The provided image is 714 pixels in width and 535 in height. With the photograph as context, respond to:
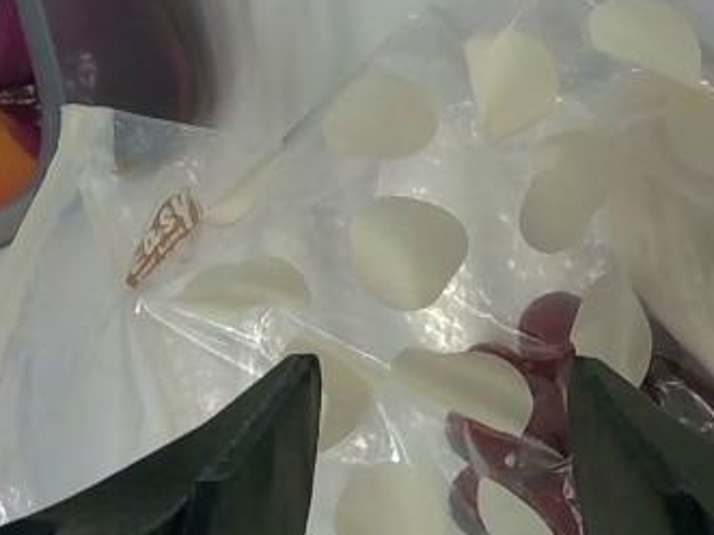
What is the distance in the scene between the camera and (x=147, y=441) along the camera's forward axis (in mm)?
197

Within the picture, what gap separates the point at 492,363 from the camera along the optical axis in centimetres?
17.3

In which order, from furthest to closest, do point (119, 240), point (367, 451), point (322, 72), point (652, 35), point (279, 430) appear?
point (322, 72)
point (119, 240)
point (367, 451)
point (652, 35)
point (279, 430)

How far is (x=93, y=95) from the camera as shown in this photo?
0.282 metres

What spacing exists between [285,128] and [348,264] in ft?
0.416

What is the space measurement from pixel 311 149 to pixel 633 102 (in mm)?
78

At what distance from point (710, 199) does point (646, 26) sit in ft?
0.126

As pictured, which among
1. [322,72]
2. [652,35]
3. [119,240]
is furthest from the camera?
[322,72]

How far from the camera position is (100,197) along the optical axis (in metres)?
0.228

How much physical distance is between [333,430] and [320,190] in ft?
0.184

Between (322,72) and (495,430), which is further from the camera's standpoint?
(322,72)

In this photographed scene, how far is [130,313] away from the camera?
0.206 metres

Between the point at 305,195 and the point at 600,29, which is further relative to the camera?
the point at 305,195

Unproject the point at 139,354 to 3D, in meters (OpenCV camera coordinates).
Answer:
(-0.050, 0.020, 0.202)

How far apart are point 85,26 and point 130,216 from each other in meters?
0.093

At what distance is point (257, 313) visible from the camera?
196 millimetres

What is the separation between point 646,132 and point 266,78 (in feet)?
0.561

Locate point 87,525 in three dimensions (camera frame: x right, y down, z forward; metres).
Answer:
(-0.024, 0.023, 0.079)

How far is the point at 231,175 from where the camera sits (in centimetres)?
22.9

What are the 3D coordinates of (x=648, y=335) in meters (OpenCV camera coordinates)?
(0.058, 0.014, 0.164)

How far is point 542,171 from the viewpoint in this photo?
183mm

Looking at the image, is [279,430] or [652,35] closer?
[279,430]

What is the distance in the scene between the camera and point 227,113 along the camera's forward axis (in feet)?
1.064
